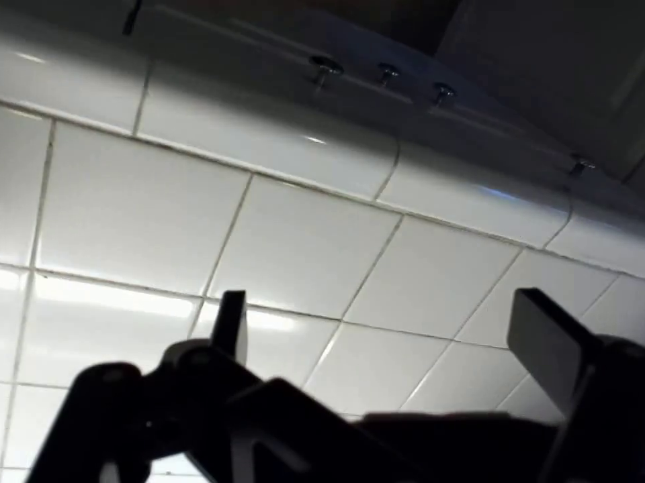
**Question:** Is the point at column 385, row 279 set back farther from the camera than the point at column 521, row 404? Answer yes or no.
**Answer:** no

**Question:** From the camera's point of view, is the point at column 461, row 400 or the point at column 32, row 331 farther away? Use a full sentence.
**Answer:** Of the point at column 32, row 331 and the point at column 461, row 400, the one sitting further away is the point at column 461, row 400.

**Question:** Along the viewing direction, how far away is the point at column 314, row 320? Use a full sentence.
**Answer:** The point at column 314, row 320 is at a depth of 39.1 cm.

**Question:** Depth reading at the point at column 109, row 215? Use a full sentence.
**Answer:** By my estimate, the point at column 109, row 215 is 30.0 cm from the camera.

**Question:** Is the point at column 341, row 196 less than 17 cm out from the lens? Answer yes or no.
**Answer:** no

